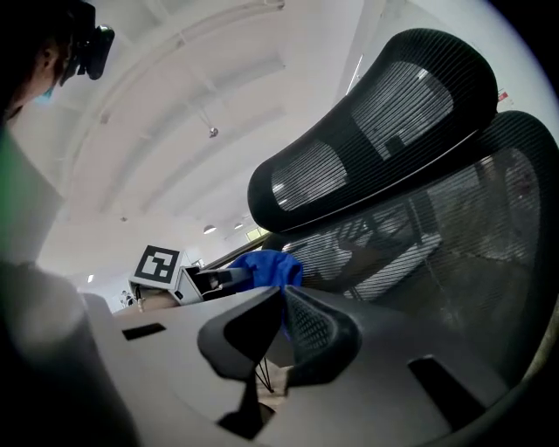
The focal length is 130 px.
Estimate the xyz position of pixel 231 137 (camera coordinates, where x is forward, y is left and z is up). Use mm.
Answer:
(2916, 1341, 2154)

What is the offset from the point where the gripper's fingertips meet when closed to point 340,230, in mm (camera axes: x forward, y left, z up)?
(77, -90, 39)

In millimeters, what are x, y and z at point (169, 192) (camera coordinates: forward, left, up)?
(3295, 3545, 904)

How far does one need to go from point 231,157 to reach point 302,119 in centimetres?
228.0

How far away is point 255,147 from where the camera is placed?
3668 millimetres

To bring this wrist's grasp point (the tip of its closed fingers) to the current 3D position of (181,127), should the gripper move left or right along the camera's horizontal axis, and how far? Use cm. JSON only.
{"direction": "left", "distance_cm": 207.9}

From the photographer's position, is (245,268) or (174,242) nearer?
(245,268)

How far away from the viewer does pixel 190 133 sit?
220.1cm

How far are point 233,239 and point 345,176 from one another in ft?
24.524

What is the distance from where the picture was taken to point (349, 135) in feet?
0.490

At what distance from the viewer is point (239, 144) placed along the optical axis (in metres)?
3.276

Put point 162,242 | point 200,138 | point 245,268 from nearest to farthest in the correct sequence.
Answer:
point 245,268 → point 200,138 → point 162,242

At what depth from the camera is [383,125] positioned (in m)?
0.111

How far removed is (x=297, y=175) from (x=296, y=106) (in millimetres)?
3204

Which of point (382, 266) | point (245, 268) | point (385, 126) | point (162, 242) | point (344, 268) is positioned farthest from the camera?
point (162, 242)

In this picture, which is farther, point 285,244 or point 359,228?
point 285,244

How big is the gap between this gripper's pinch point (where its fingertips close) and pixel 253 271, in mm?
149

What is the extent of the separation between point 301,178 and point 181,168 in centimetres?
406.2

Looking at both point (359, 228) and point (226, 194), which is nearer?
point (359, 228)

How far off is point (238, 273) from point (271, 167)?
19.8cm

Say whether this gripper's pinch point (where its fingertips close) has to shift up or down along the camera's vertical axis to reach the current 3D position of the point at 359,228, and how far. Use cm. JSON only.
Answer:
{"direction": "up", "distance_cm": 4.4}

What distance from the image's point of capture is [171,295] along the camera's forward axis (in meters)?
0.126

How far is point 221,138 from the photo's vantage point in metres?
2.791

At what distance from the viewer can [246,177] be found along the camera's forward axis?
4800 mm

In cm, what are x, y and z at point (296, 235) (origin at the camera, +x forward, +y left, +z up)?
(23.9, -2.4, -2.5)

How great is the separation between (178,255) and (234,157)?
4.221m

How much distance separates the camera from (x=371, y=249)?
0.153 meters
